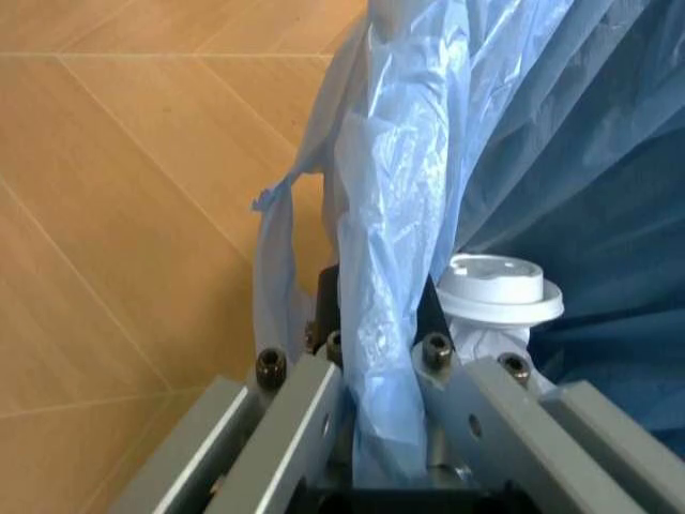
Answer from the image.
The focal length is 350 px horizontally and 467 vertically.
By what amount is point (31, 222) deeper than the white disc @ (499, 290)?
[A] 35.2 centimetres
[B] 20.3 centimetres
B

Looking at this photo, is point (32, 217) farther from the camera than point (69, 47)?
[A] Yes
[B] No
B

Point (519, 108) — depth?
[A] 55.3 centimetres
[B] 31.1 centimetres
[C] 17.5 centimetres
C

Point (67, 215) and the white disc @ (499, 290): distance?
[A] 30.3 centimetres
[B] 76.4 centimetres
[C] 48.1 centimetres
C

